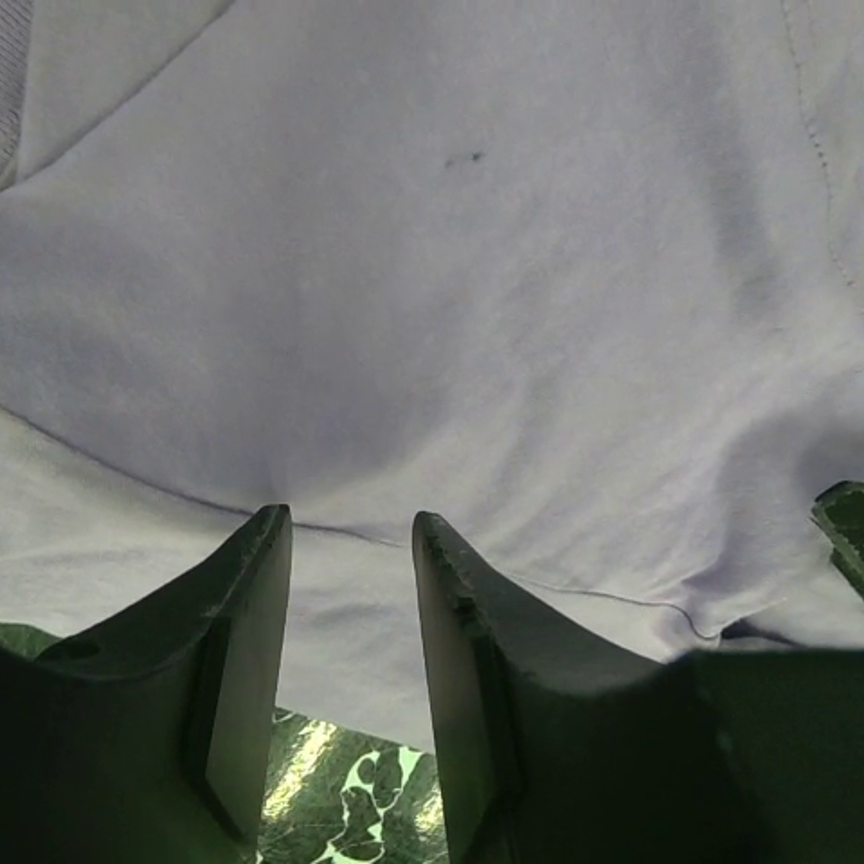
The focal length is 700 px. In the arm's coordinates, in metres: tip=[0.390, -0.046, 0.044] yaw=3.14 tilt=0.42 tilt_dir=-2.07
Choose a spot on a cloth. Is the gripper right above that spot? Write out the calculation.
Cloth: pixel (548, 274)
Going straight down, the gripper lands at: (329, 463)
Gap right in the picture ≈ 0.054 m
Gap up in the picture ≈ 0.044 m
Picture right, in the arm's axes = (cos(yaw), sin(yaw)) = (cos(3.14), sin(3.14)) = (-1.000, 0.002)
Picture up, in the arm's axes = (-sin(yaw), cos(yaw)) = (-0.002, -1.000)
Move = gap right × picture right + gap up × picture up = 0.054 × (-1.000, 0.002) + 0.044 × (-0.002, -1.000) = (-0.054, -0.044) m
Goal = tip + move = (0.390, -0.046) + (-0.054, -0.044) = (0.336, -0.090) m
Length of the move = √((-0.054)² + (-0.044)²) = 0.070 m
Lined up (within 0.02 m)? 0.070 ≥ 0.02, so no
